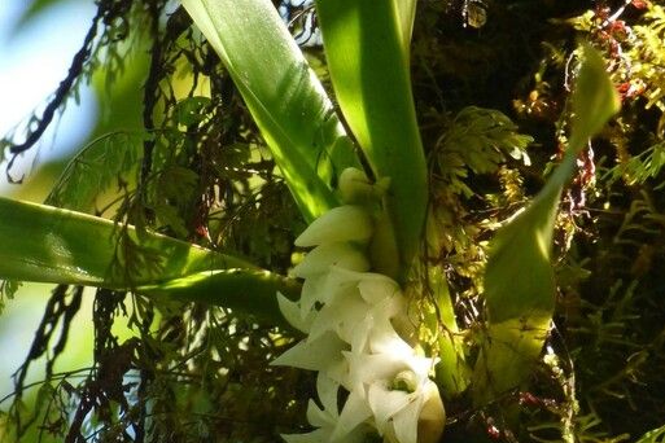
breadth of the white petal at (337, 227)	1 cm
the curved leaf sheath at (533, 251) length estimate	10 cm
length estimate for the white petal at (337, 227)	2 cm
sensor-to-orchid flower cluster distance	49 cm
